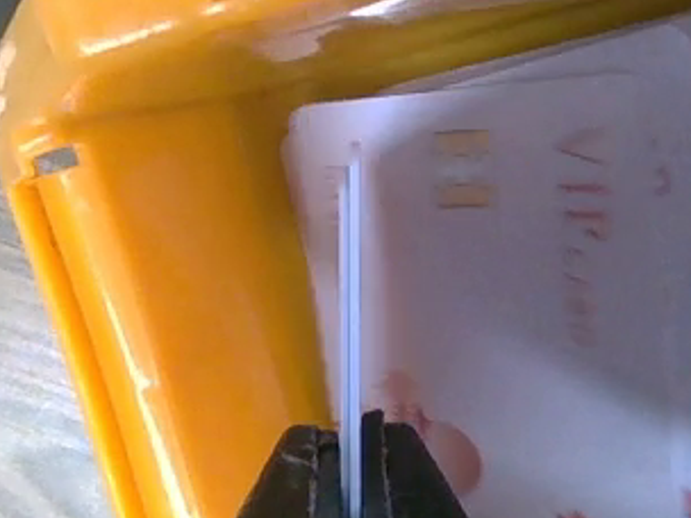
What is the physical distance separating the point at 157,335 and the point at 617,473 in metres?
0.068

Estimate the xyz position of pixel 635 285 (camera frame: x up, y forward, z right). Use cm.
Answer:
(-0.3, 12.3, 4.0)

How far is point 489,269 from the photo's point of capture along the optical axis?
0.427 ft

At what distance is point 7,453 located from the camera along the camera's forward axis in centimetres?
17.3

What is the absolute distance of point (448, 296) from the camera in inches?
5.26

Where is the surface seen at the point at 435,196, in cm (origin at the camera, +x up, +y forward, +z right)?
(0.9, 13.0, 1.3)

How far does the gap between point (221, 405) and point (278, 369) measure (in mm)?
14

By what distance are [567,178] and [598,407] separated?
1.31 inches

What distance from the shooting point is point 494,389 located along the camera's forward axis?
0.442ft

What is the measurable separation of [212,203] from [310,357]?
0.098 feet

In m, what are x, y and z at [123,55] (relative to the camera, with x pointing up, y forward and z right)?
(0.016, 0.070, -0.018)

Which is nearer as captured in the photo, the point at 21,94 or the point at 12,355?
the point at 21,94

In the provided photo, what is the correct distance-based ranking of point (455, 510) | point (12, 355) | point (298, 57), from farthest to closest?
point (12, 355) → point (298, 57) → point (455, 510)

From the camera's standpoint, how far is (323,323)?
14.2 cm

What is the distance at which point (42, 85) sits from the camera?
3.24 inches

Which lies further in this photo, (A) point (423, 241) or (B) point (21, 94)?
(A) point (423, 241)

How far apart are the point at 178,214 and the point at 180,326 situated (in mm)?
15

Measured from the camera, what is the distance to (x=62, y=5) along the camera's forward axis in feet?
0.227

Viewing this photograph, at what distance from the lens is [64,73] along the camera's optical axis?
0.242 feet

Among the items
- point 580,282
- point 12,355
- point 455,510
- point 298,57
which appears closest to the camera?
point 455,510

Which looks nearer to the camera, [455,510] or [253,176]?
[455,510]

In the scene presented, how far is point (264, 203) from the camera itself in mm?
137
